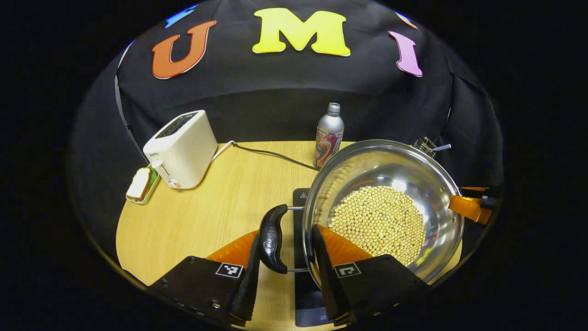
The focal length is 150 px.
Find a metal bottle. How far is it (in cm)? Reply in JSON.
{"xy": [329, 133], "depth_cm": 29.8}
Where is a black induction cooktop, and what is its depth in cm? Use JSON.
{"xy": [299, 200], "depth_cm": 28.9}
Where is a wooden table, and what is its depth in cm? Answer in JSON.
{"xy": [206, 211], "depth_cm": 27.9}
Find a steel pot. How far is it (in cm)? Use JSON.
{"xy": [404, 165], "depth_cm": 20.8}
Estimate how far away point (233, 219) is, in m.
0.271
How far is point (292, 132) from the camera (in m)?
0.572
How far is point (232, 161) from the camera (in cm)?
40.4
